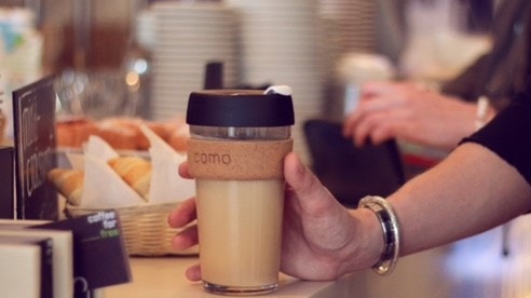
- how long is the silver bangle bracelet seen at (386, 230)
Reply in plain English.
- Best guess, 0.2 ft.
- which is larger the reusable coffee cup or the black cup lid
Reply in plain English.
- It's the reusable coffee cup.
